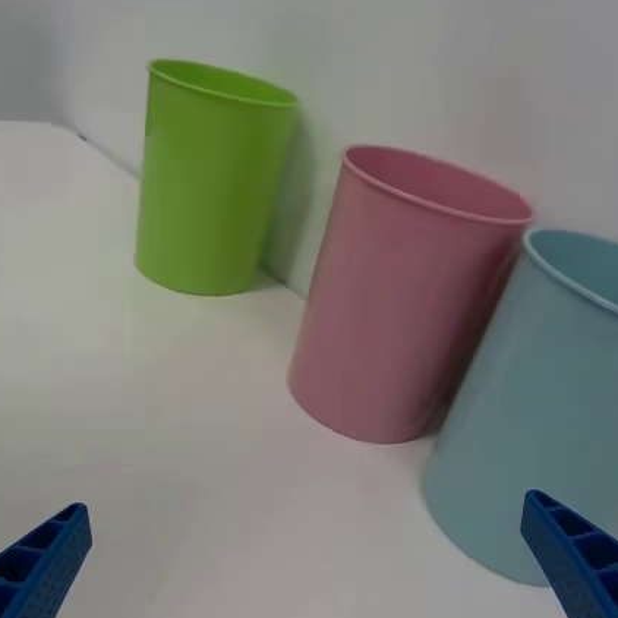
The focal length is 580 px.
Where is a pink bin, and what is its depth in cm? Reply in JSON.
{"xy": [404, 274], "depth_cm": 43.2}
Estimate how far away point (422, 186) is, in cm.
54.0
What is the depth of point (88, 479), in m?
0.404
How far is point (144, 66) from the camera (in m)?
0.840
